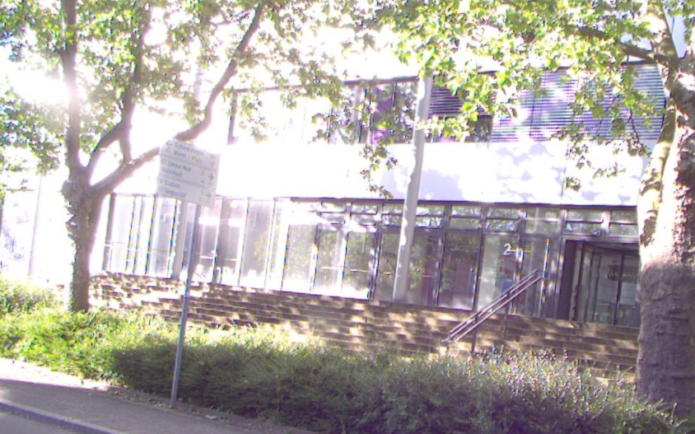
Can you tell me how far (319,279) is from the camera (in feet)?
95.7

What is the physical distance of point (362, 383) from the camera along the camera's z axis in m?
9.71

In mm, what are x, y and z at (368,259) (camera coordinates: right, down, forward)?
(866, 1564, 31504)

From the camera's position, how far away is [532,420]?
331 inches

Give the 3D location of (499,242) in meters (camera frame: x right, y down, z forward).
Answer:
(4.60, 0.75, 24.35)

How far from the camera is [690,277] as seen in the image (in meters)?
8.29

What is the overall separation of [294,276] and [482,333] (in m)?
12.2

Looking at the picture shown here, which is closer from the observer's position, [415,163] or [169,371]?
[169,371]

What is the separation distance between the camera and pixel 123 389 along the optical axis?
12476 mm

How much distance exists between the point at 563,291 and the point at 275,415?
13.6 meters

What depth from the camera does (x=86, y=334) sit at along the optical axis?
1372 centimetres

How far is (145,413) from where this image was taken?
1089cm

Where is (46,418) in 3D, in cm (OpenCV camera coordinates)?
(-364, 237, 998)

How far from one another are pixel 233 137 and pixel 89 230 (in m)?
16.3

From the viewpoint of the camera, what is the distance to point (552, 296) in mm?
22166

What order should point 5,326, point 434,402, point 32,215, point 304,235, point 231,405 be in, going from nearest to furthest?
point 434,402
point 231,405
point 5,326
point 304,235
point 32,215

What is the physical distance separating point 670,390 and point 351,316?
472 inches

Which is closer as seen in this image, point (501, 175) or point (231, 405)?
point (231, 405)

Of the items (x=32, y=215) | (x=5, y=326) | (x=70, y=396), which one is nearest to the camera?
(x=70, y=396)

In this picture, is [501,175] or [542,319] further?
[501,175]

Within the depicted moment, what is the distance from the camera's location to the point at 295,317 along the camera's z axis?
20.3m

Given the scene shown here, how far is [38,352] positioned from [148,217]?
20.7m

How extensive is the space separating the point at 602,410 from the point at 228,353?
18.3ft
